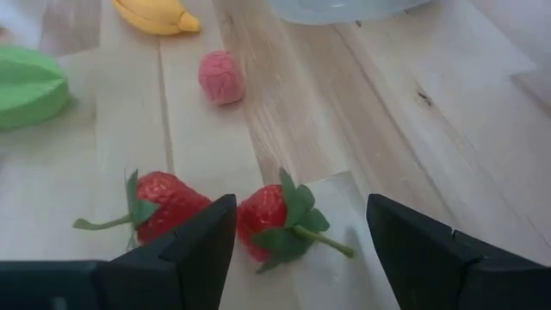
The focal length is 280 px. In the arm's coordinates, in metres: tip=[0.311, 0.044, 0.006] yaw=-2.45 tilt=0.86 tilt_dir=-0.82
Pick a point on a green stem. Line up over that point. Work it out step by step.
Green stem: at (299, 229)
Going straight down, the gripper lands at: (303, 212)
Gap right in the image ~ -0.002 m
Gap up in the image ~ -0.007 m
Image right, in the arm's axes = (cos(yaw), sin(yaw)) = (cos(-2.45), sin(-2.45)) = (-0.770, -0.638)
Image up, in the arm's axes = (-sin(yaw), cos(yaw)) = (0.638, -0.770)
Move = gap right * image right + gap up * image up = -0.002 * (-0.770, -0.638) + (-0.007) * (0.638, -0.770) = (-0.003, 0.007) m
New position = tip + move = (0.311, 0.044) + (-0.003, 0.007) = (0.308, 0.051) m
Length of the move = sqrt((-0.003)**2 + 0.007**2) = 0.008 m
Lined up before moving (within 0.02 m)? 0.008 < 0.02, so yes
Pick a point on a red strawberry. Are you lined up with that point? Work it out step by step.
Red strawberry: at (263, 210)
Going straight down, the gripper lands at: (303, 212)
Gap right in the image ~ -0.016 m
Gap up in the image ~ -0.001 m
Image right, in the arm's axes = (cos(yaw), sin(yaw)) = (cos(-2.45), sin(-2.45)) = (-0.770, -0.638)
Image up, in the arm's axes = (-sin(yaw), cos(yaw)) = (0.638, -0.770)
Move = gap right * image right + gap up * image up = -0.016 * (-0.770, -0.638) + (-0.001) * (0.638, -0.770) = (0.012, 0.011) m
New position = tip + move = (0.311, 0.044) + (0.012, 0.011) = (0.323, 0.055) m
Length of the move = sqrt(0.012**2 + 0.011**2) = 0.016 m
Lined up (within 0.02 m)? 0.016 < 0.02, so yes
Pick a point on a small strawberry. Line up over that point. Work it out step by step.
Small strawberry: at (281, 224)
Going straight down, the gripper lands at: (303, 212)
Gap right in the image ~ -0.009 m
Gap up in the image ~ -0.004 m
Image right, in the arm's axes = (cos(yaw), sin(yaw)) = (cos(-2.45), sin(-2.45)) = (-0.770, -0.638)
Image up, in the arm's axes = (-sin(yaw), cos(yaw)) = (0.638, -0.770)
Move = gap right * image right + gap up * image up = -0.009 * (-0.770, -0.638) + (-0.004) * (0.638, -0.770) = (0.004, 0.009) m
New position = tip + move = (0.311, 0.044) + (0.004, 0.009) = (0.315, 0.053) m
Length of the move = sqrt(0.004**2 + 0.009**2) = 0.010 m
Lined up before moving (within 0.02 m)? 0.010 < 0.02, so yes
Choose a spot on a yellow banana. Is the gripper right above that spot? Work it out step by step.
Yellow banana: at (159, 16)
Going straight down, the gripper lands at: (303, 212)
Gap right in the image ~ -0.089 m
Gap up in the image ~ 0.134 m
Image right, in the arm's axes = (cos(yaw), sin(yaw)) = (cos(-2.45), sin(-2.45)) = (-0.770, -0.638)
Image up, in the arm's axes = (-sin(yaw), cos(yaw)) = (0.638, -0.770)
Move = gap right * image right + gap up * image up = -0.089 * (-0.770, -0.638) + 0.134 * (0.638, -0.770) = (0.154, -0.046) m
New position = tip + move = (0.311, 0.044) + (0.154, -0.046) = (0.465, -0.002) m
Length of the move = sqrt(0.154**2 + (-0.046)**2) = 0.161 m
Lined up (within 0.02 m)? 0.161 >= 0.02, so no
